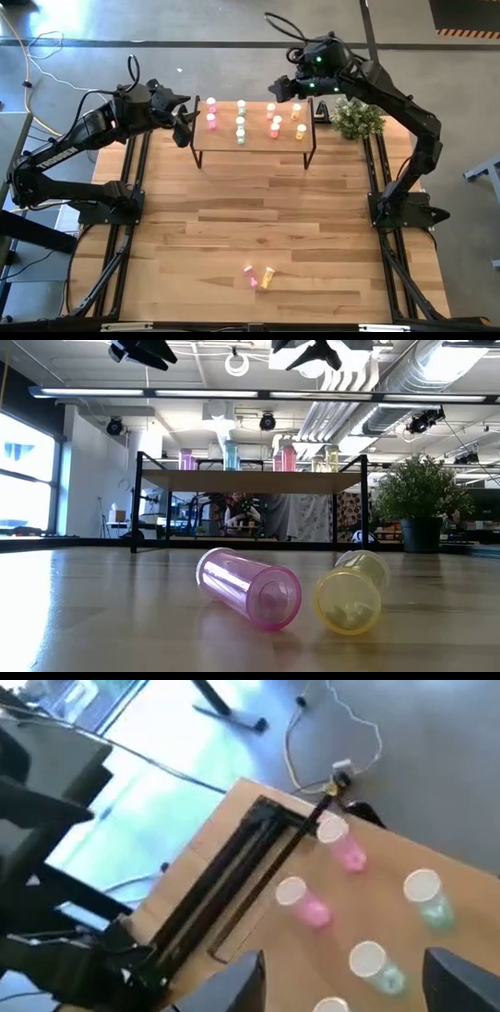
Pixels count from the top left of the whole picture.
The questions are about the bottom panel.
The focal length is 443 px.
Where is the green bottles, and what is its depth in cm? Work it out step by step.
Pixel: (372, 969)
Edges: (367, 983), (387, 956)
Apparent size = √((387 − 367)² + (983 − 956)²) = 34 px
Real size ≈ 2.3 cm
Depth = focal length × real size / apparent size = 443 × 2.3 / 34 = 30.0 cm
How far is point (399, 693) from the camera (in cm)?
202.0
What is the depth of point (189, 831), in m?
2.279
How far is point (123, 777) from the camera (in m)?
2.917
